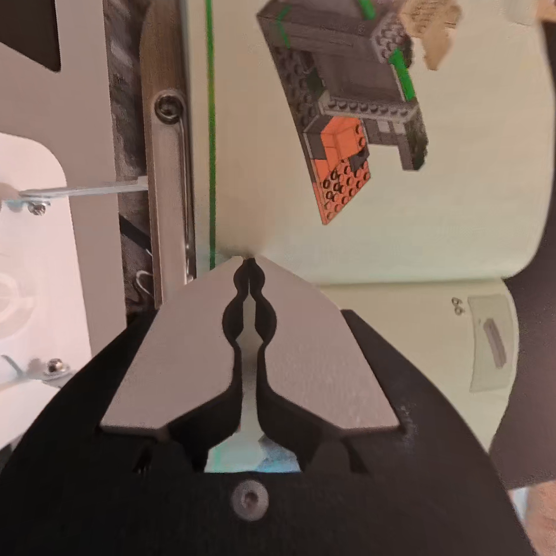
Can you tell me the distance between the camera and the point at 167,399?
2.64 inches

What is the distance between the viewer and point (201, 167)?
123mm

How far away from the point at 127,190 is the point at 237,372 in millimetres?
151

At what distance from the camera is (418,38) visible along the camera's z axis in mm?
147

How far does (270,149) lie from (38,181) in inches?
8.74

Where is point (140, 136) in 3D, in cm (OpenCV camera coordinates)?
(-68.2, -69.2, 146.6)

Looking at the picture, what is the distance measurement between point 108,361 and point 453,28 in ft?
0.653

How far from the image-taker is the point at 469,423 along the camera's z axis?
0.627 ft

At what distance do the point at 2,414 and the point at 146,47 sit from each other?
0.263m

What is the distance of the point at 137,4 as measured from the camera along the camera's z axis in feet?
4.647

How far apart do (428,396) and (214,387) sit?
0.048 meters

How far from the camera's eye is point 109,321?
32.7cm

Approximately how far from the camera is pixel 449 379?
0.179 meters

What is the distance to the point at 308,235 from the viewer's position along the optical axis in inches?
5.56

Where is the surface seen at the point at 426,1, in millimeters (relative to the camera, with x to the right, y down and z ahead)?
(66, -125, 149)

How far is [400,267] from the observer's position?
0.163 meters

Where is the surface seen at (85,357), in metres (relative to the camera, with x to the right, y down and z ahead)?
(-0.192, 0.078, 0.291)

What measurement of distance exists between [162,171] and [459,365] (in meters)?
0.180
